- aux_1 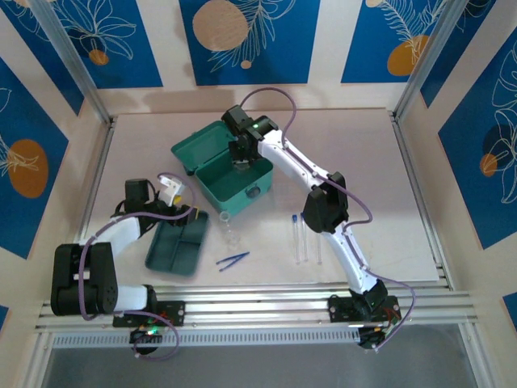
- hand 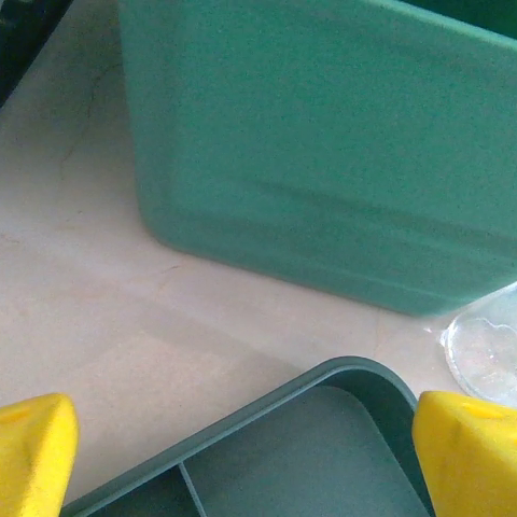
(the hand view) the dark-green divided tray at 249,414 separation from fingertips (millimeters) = 38
